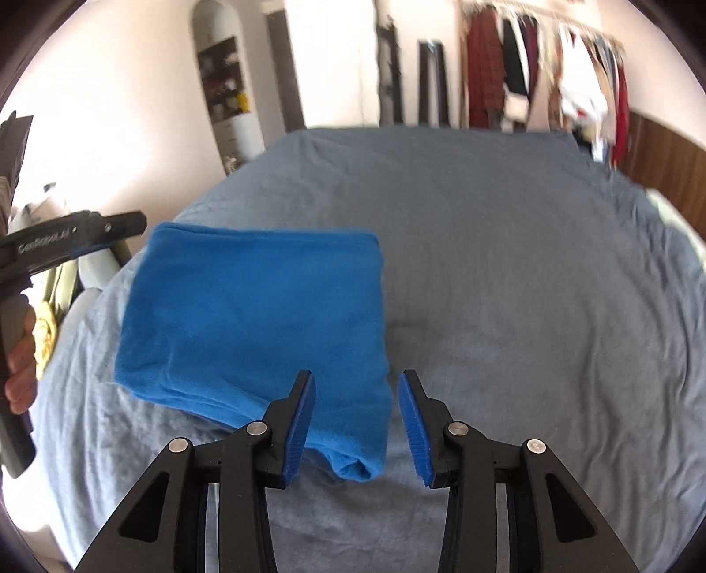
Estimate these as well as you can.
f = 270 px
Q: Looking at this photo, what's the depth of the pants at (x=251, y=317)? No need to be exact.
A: The depth is 8 inches.
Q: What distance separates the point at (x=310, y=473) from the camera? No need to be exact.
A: I'd estimate 8 inches.
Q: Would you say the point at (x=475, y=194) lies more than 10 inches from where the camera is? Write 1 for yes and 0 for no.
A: 1
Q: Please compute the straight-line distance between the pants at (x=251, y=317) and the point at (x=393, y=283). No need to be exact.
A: roughly 8 inches
